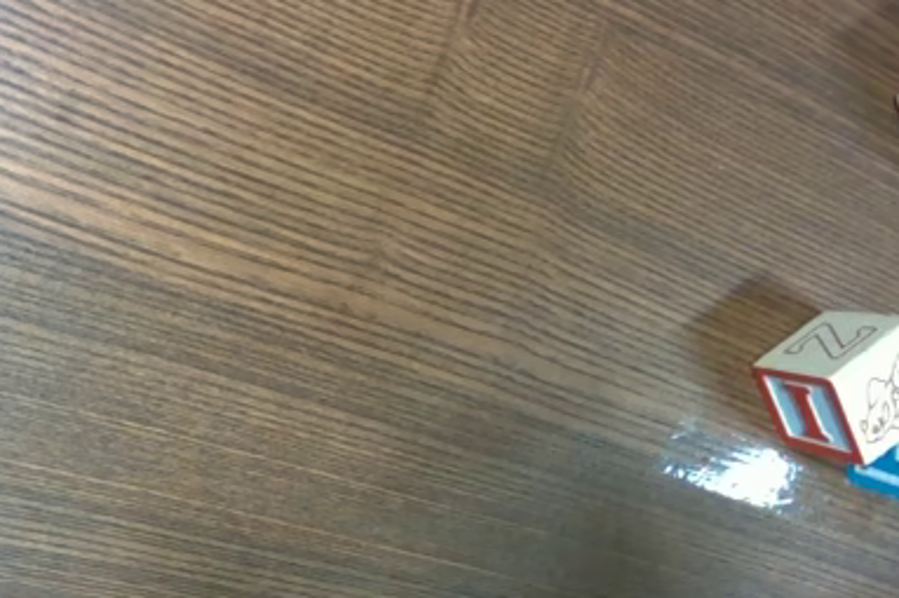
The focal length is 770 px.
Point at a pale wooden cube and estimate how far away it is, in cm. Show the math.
Position in the image: (848, 383)
Endpoints: (809, 325), (895, 443)
Apparent span = sqrt((895 - 809)^2 + (443 - 325)^2) = 146 px
True span: about 3.9 cm
Depth = focal length * true span / apparent span = 770 * 3.9 / 146 = 20.6 cm
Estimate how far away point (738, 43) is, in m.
0.20
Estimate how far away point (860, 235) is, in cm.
22.7
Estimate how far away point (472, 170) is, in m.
0.19
